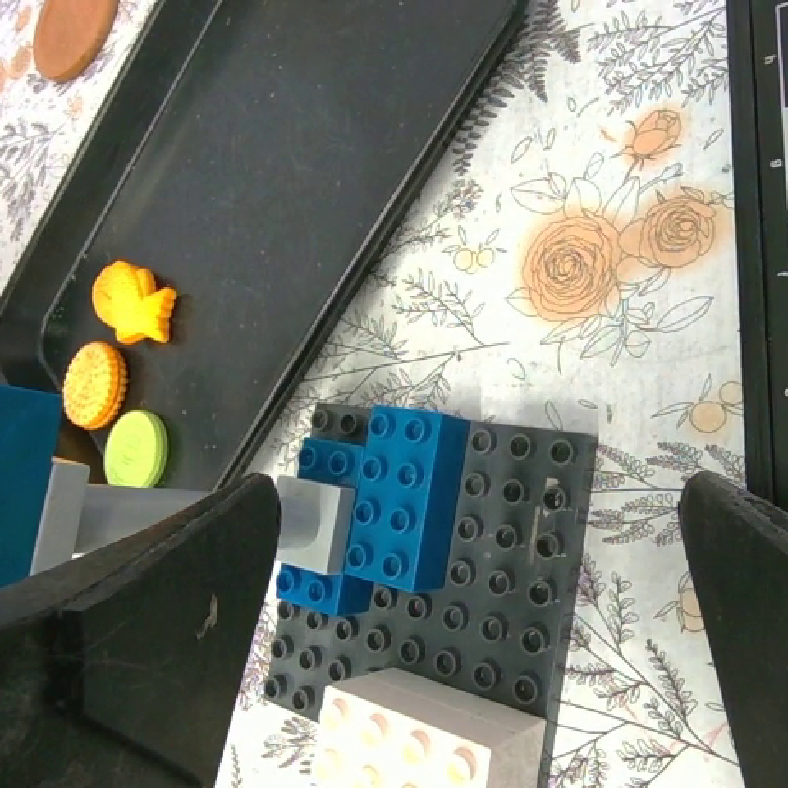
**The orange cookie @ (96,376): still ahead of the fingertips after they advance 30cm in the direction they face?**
No

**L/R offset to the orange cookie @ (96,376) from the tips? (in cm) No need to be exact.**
Left by 21cm

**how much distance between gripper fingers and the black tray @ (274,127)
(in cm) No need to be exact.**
29cm

